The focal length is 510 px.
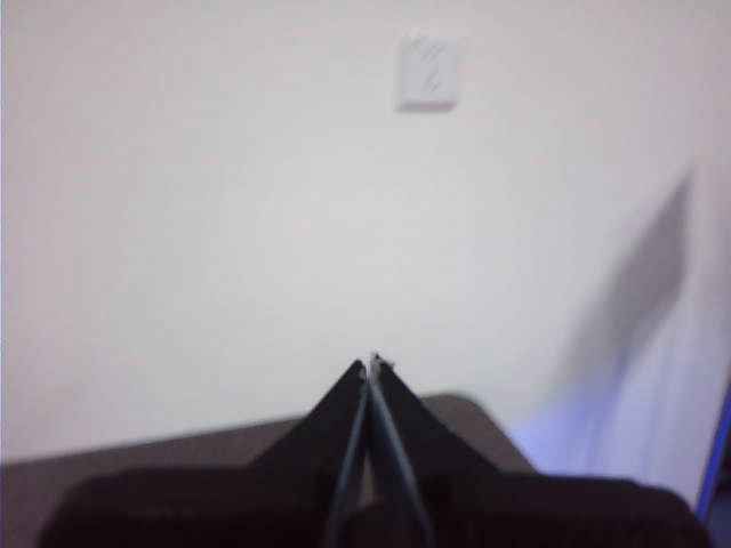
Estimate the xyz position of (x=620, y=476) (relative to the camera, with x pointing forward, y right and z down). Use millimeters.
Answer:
(1045, 497, 413)

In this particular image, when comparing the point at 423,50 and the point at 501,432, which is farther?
the point at 501,432

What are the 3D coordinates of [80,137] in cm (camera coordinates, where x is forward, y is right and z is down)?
(63.8, -36.2, -16.7)

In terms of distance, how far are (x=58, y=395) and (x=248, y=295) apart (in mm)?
287

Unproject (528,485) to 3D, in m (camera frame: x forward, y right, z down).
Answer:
(0.057, 0.017, 0.024)

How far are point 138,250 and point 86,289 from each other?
8.4 cm

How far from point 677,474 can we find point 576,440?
0.951 ft

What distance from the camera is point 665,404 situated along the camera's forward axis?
1.02 m

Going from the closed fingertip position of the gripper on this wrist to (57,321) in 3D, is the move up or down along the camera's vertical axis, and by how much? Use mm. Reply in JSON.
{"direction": "down", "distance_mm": 35}

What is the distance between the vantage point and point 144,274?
697mm

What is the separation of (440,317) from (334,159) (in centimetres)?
30.7

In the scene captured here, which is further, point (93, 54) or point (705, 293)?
point (705, 293)

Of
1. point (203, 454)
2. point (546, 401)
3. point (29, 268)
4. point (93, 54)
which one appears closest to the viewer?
point (93, 54)

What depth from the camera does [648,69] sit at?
822 millimetres

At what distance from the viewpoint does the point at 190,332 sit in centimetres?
73.4

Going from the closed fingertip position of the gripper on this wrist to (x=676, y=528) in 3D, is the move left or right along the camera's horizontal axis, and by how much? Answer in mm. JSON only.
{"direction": "right", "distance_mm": 31}

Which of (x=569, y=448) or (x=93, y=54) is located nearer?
(x=93, y=54)

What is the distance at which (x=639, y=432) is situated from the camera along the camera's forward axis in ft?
3.36

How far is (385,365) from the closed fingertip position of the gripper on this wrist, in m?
0.008

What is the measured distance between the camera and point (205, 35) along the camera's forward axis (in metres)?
0.64

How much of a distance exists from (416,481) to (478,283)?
2.568 feet

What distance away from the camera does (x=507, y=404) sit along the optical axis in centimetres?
92.2

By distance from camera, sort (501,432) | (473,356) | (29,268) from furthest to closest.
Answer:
1. (473,356)
2. (501,432)
3. (29,268)

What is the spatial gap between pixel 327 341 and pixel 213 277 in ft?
0.65

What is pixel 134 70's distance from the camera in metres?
0.63

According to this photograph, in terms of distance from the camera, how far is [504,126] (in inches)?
30.87

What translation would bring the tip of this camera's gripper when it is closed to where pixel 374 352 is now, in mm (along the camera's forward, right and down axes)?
(700, -2, 98)
